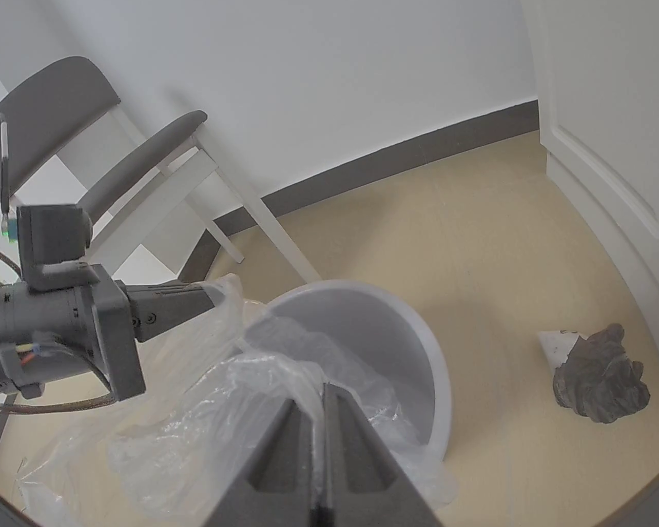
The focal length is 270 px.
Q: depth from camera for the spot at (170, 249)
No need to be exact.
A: 79 cm.
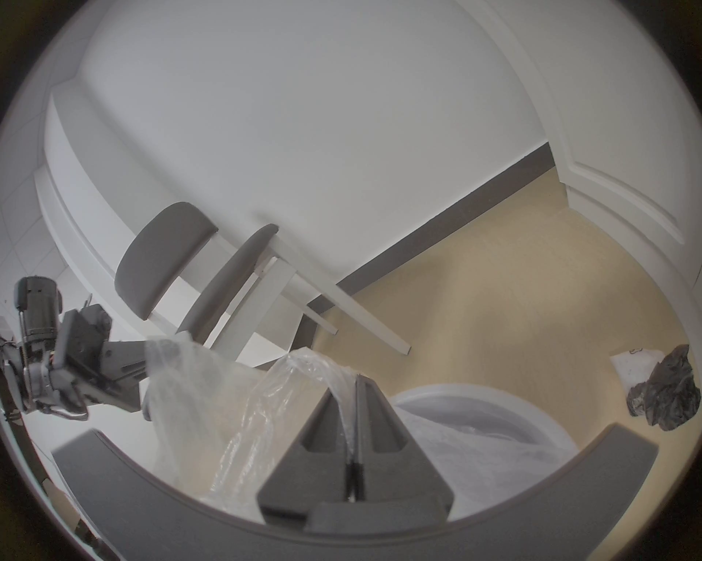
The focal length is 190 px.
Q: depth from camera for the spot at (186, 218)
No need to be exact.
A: 47 cm.
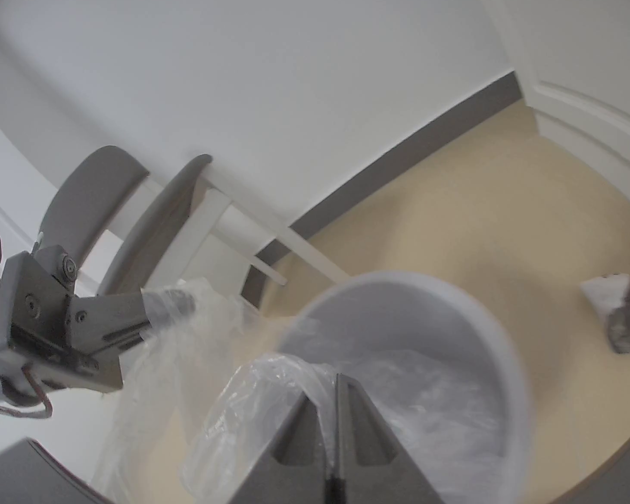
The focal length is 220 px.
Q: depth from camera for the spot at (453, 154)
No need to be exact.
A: 54 cm.
